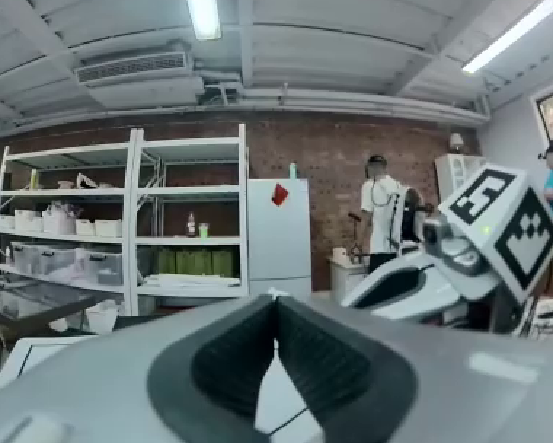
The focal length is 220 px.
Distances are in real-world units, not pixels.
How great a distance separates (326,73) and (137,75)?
223.2cm

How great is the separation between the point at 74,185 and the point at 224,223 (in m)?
1.732

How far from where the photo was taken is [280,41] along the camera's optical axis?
180.5 cm

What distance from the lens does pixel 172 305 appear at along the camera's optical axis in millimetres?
2269

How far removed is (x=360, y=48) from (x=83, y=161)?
3.531 metres

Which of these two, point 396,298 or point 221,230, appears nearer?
point 396,298

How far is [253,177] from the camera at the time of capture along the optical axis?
259.9 centimetres

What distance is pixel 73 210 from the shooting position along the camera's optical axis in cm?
191.9

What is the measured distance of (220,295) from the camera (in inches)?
70.91

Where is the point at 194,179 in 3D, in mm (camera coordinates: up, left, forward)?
(474, 970, 2449)

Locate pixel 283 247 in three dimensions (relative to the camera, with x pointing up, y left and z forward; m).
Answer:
(-0.225, -0.058, 1.937)

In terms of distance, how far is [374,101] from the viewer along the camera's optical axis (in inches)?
91.65

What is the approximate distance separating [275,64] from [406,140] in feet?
7.006

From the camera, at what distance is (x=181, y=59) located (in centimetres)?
165.7

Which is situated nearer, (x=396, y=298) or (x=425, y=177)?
(x=396, y=298)

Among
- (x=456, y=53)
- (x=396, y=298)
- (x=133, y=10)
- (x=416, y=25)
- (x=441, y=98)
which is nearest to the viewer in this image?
(x=396, y=298)

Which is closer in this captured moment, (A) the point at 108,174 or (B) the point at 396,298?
(B) the point at 396,298

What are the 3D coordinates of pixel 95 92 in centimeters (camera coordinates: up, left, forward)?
(143.0, 212.6, 181.8)

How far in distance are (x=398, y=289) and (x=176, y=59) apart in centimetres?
244.1

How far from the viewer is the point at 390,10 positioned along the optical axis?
135.0 centimetres

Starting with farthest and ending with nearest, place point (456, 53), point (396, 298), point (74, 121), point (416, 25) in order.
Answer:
point (74, 121) → point (456, 53) → point (416, 25) → point (396, 298)

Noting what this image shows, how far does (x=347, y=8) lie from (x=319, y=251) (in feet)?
8.452

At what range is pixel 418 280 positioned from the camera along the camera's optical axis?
181mm
